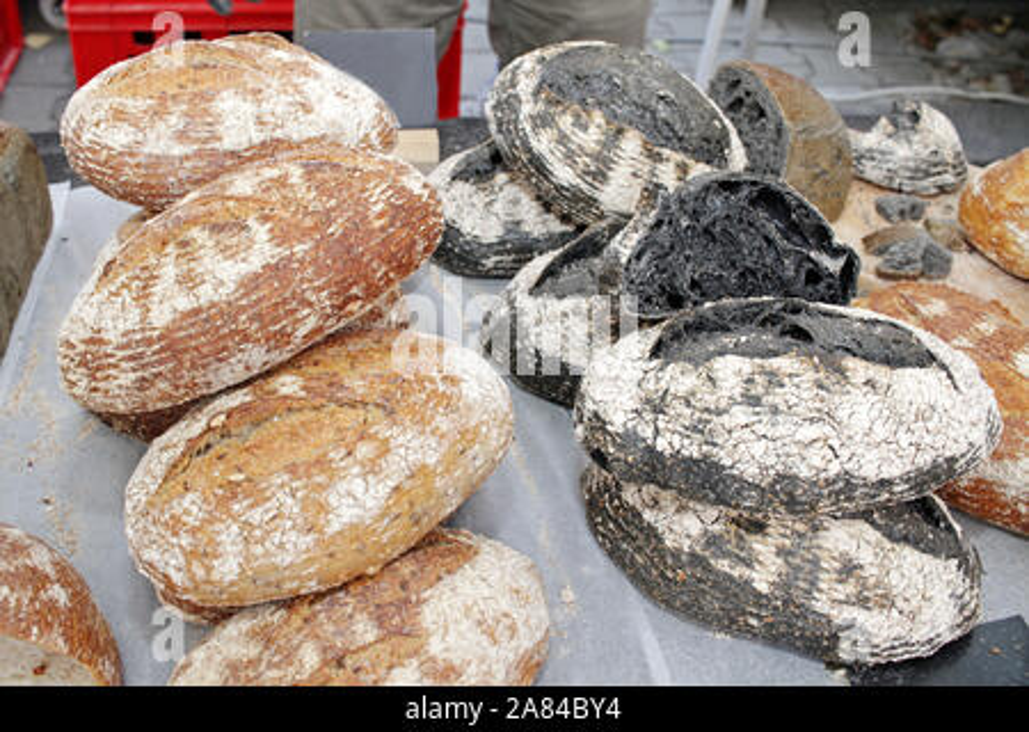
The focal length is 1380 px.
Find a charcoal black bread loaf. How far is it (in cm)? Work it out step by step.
Pixel: (785, 408)
Endpoints: (579, 399), (1000, 422)
Size in pixels = √((1000 - 579)² + (422 - 399)²) = 422 px
Real size ≈ 27.9 cm
Distance from the camera = focal length × real size / size in pixels = 1380 × 27.9 / 422 = 91.2 cm
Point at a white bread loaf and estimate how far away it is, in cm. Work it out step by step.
Pixel: (314, 472)
Endpoints: (136, 554), (501, 380)
Size in pixels = √((501 - 136)² + (554 - 380)²) = 404 px
Real size ≈ 26.6 cm
Distance from the camera = focal length × real size / size in pixels = 1380 × 26.6 / 404 = 90.9 cm
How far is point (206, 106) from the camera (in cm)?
105.8
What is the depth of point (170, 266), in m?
0.93
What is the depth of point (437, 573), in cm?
92.5
